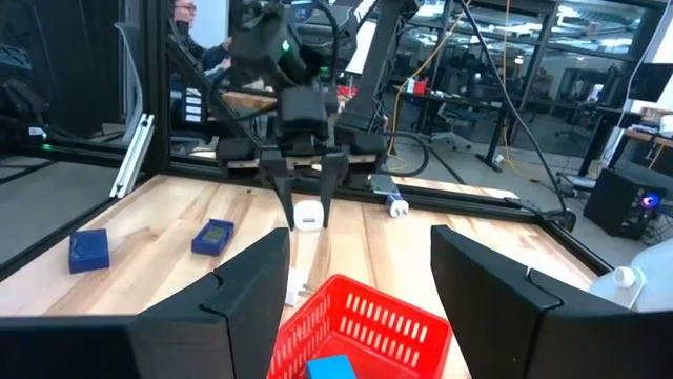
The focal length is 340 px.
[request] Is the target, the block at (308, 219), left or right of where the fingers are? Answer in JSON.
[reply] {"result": "left"}
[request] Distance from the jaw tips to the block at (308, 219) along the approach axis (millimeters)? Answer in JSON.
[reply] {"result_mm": 211}
